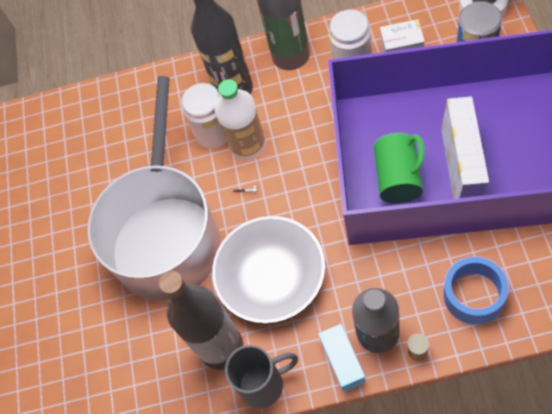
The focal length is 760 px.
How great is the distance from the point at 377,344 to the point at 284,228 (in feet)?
0.845

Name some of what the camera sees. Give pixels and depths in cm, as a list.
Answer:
- jar [203, 115]: 131.7 cm

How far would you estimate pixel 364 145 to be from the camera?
53.75 inches

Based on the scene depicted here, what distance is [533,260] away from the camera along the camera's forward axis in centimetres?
122.6

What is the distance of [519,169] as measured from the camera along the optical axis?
129.8 centimetres

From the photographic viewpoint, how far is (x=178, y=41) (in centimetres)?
266.9

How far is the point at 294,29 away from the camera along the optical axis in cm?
136.9

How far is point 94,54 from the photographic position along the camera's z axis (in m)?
2.701

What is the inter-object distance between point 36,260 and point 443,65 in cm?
80.3

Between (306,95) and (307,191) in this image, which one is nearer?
(307,191)

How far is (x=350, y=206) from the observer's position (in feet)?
4.316

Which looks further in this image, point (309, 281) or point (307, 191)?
point (307, 191)

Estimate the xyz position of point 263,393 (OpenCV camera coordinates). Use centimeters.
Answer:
(-1.8, 27.4, 111.8)

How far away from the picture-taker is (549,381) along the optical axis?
77.71 inches

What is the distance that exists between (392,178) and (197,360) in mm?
434

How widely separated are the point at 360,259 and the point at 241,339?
23.8cm

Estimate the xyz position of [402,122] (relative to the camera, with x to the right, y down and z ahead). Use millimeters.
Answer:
(228, -154, 1375)

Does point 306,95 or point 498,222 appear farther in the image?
point 306,95
